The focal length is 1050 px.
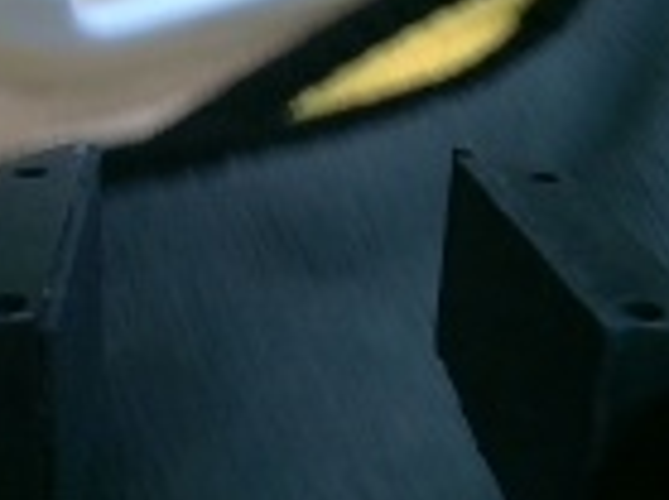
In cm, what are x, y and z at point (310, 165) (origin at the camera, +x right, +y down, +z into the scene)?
(-0.4, -1.3, 16.0)

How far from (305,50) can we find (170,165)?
0.05m

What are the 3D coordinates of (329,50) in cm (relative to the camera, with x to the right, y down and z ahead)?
(-0.1, -3.5, 18.5)

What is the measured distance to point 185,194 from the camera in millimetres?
142

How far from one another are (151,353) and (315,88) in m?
0.07

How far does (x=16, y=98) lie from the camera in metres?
0.17

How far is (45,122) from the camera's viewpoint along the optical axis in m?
0.17

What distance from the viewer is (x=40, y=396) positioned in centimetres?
6.9

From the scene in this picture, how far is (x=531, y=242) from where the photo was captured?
0.09 m

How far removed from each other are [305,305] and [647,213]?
0.246ft

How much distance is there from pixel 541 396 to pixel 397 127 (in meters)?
0.10

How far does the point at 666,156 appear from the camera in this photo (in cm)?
19.5

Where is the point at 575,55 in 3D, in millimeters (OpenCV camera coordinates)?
(44, -37, 203)

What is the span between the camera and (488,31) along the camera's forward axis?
0.20 metres

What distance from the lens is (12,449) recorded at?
7.0cm

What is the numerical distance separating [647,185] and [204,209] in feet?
0.28

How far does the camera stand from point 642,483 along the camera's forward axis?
7.8 cm
